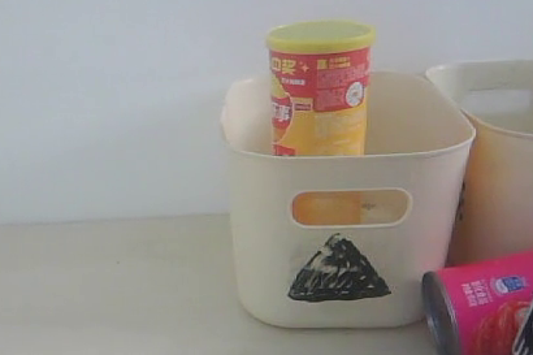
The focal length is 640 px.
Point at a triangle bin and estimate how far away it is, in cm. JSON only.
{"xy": [347, 177], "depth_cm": 41.3}
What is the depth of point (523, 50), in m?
0.627
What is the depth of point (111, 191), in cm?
68.0
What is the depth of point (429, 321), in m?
0.439
